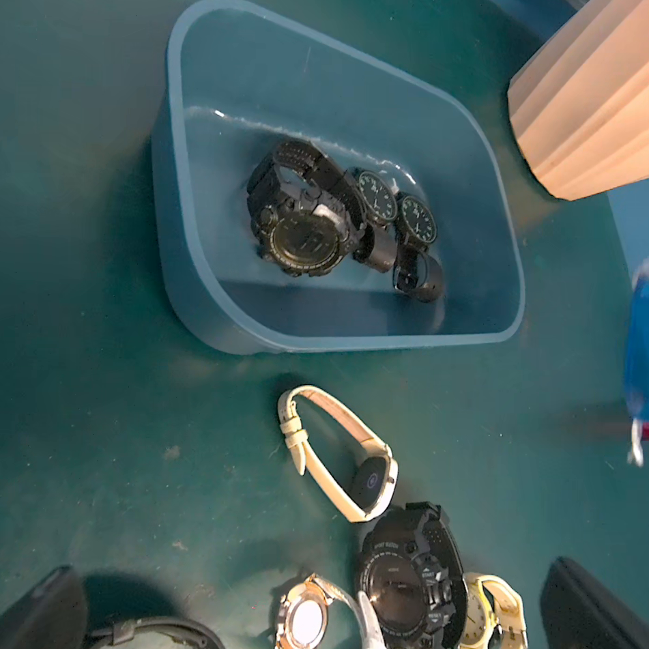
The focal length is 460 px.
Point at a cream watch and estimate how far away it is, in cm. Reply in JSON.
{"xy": [368, 494], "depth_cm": 25.0}
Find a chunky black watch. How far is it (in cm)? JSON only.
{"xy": [409, 565], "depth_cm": 23.4}
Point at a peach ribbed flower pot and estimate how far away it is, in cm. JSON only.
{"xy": [637, 96], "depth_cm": 40.3}
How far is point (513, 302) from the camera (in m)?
0.305
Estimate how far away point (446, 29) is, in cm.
46.0
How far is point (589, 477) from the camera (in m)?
0.426
